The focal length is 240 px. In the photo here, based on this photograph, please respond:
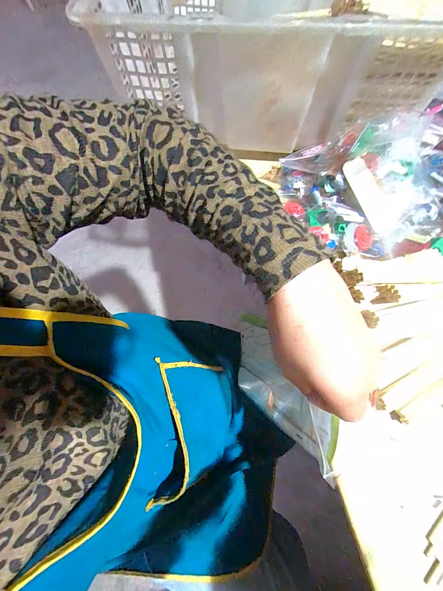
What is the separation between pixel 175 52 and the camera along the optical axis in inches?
11.29

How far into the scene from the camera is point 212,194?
0.607ft

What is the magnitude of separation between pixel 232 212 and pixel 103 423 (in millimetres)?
223

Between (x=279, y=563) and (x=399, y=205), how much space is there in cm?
60.0

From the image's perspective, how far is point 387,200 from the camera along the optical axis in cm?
31.3

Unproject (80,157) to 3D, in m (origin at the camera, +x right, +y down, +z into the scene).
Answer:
(-0.106, -0.103, 0.177)

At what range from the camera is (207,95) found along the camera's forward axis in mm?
349

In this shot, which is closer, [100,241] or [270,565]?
[270,565]

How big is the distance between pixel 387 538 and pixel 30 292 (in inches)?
15.52

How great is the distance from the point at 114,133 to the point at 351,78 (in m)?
0.312

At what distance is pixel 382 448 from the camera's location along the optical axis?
26.2 centimetres

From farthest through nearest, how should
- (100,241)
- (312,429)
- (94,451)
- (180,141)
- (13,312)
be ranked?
(100,241)
(312,429)
(94,451)
(180,141)
(13,312)

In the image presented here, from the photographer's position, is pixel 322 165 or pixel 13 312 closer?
pixel 13 312

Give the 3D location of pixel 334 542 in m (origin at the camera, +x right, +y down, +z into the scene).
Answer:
(0.192, 0.422, 0.405)

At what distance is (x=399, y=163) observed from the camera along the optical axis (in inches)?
12.29

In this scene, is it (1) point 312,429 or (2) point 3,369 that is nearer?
(2) point 3,369

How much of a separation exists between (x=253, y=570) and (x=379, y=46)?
0.765 meters

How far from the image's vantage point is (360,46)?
268 millimetres

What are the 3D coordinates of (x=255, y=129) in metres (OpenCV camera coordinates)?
(0.056, -0.271, 0.388)

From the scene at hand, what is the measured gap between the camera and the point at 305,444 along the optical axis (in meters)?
0.275

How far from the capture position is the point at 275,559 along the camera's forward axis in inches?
16.12

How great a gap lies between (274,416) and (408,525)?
0.522 ft

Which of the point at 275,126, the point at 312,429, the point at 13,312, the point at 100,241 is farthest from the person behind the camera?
the point at 100,241
